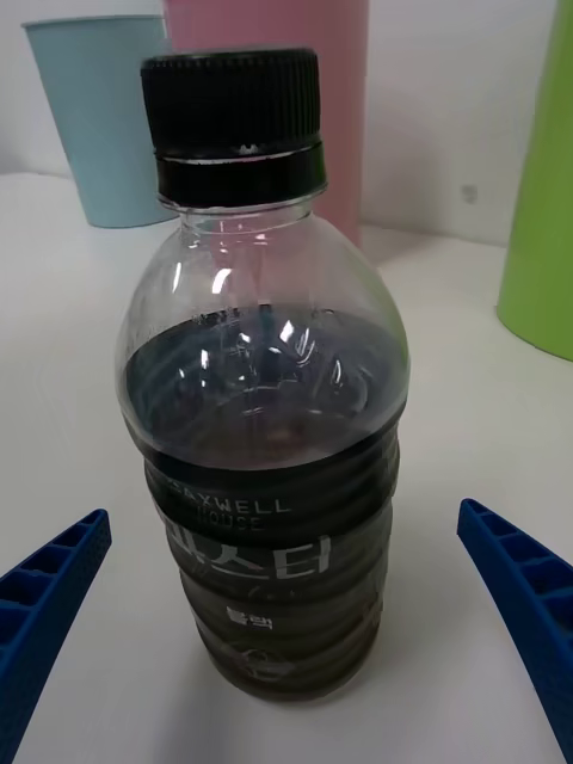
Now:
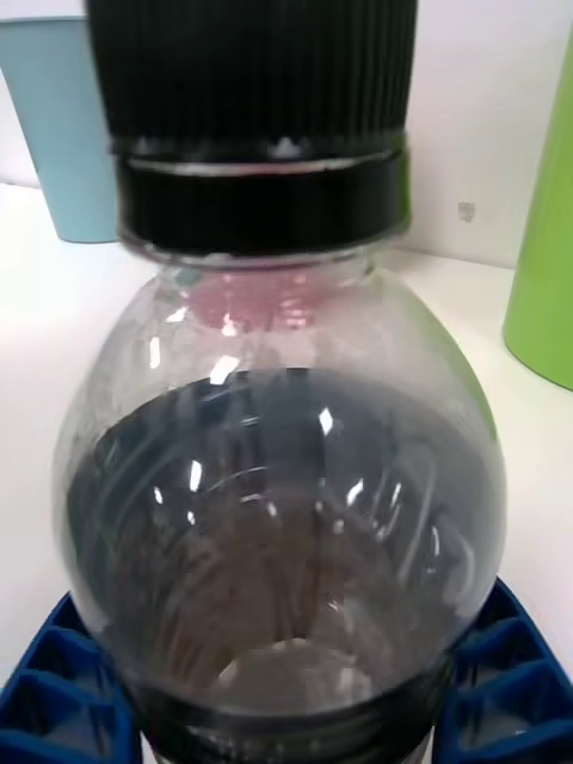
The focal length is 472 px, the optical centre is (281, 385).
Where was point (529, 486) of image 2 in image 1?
[504, 432]
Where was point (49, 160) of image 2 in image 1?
[81, 151]
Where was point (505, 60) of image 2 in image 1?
[505, 49]
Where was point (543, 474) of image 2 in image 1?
[518, 422]
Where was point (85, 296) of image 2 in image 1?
[116, 276]
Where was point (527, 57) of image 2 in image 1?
[525, 46]
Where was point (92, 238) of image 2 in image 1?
[120, 223]
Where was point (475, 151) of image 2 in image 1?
[478, 136]
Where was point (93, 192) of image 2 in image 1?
[121, 180]
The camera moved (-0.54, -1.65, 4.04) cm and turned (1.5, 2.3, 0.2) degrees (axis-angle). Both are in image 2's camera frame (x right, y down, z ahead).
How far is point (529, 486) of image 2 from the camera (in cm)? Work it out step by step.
In image 1: (504, 432)
Lens distortion: small
With the camera's turn undone = (504, 432) rotated by (-1.5, -2.3, -0.2) degrees = (482, 443)
Shift in x = 482 - 529 = -47 px
Pixels from centre = 482 - 281 = 201 px
Depth = (focal length * move right - pixels from centre * move ahead) / shift = (472 * (-0.54) - 201 * 4.04) / (-47) = (-254.88 - 812.04) / (-47) = -1066.92 / (-47) = 22.7 cm
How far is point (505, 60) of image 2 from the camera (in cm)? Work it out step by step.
In image 1: (505, 49)
Lens distortion: too large to triangulate
Estimated depth ~ 39.1 cm
